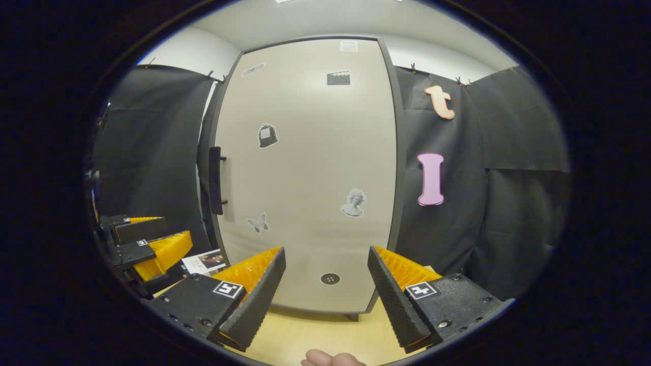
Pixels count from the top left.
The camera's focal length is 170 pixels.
Operator: How far off is the spot at (454, 262) from whoever took this picture? Measure in cm. Reply in plain English.
Robot: Estimated at 68.5cm.
Operator: Which of the spot at (420, 248) and the spot at (318, 256) is the camera farther from? Reply in plain English.
Robot: The spot at (420, 248), it's more distant.
Operator: Can you tell how far the spot at (284, 173) is from the camera? Measure in cm. Reply in plain English.
Robot: The spot at (284, 173) sits about 27.1cm away.
Operator: Which sits further from the lens, the spot at (430, 125) or the spot at (378, 212)? Reply in plain English.
Robot: The more distant is the spot at (430, 125).
